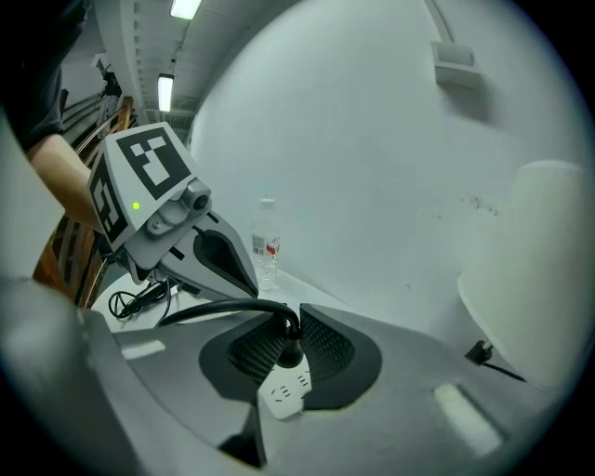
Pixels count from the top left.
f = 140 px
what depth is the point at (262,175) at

49.5 cm

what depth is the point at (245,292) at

13.7 cm

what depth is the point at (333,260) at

34.2 cm

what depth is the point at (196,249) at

11.4 cm

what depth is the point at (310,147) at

33.4 cm

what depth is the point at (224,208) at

81.8 cm

